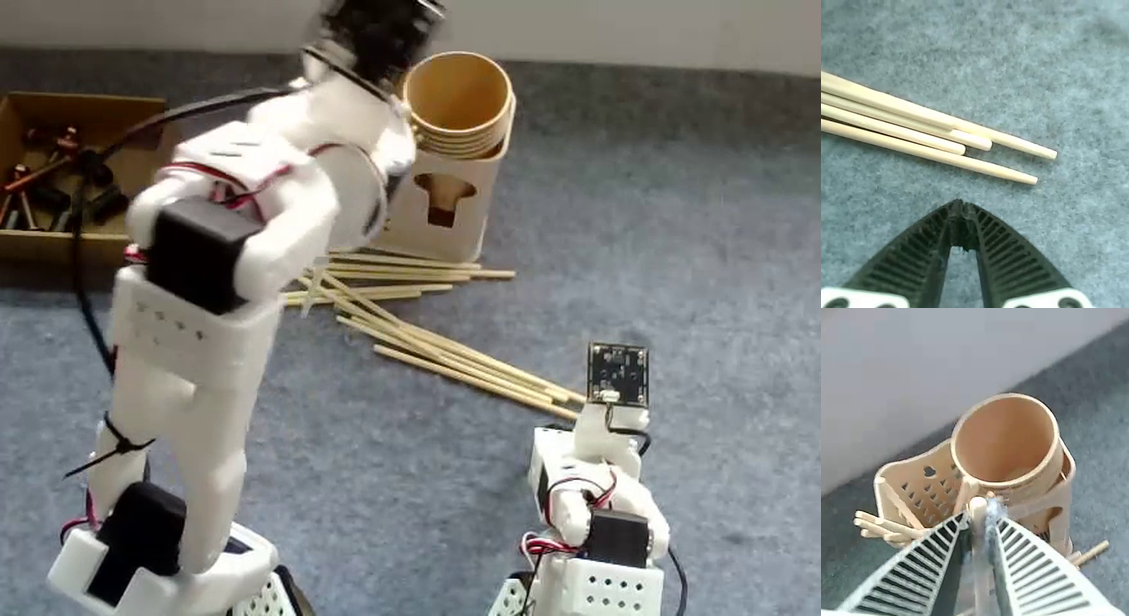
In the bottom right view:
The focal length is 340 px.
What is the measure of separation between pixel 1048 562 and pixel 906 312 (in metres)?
0.35

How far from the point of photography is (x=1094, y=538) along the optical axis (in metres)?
0.37

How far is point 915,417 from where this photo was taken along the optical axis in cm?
48.3

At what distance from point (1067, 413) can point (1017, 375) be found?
0.10 m

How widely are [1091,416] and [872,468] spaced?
31.5 cm

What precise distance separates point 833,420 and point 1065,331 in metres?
0.34

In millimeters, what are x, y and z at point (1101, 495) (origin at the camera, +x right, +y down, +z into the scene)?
(148, 39, 399)

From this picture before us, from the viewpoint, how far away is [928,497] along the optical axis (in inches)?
12.69

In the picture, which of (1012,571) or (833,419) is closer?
(1012,571)

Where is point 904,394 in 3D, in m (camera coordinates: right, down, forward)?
(-0.090, -0.088, 0.449)

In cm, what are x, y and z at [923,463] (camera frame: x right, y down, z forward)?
(-4.3, 0.1, 29.2)

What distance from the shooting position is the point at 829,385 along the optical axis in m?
0.40

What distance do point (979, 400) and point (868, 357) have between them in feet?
0.59

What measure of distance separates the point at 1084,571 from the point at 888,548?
0.744ft

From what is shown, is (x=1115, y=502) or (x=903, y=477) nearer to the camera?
(x=903, y=477)

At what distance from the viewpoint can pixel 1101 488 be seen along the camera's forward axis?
0.41 metres

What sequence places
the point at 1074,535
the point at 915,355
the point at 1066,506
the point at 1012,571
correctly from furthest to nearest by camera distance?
the point at 915,355 → the point at 1074,535 → the point at 1066,506 → the point at 1012,571

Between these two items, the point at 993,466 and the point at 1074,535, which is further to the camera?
the point at 1074,535

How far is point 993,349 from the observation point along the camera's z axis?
467mm

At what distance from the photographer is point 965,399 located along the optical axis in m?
0.50

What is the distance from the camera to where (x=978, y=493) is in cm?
22.8

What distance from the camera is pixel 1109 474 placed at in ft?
1.35

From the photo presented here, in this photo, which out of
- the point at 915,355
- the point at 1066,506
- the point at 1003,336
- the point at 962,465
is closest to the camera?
the point at 962,465
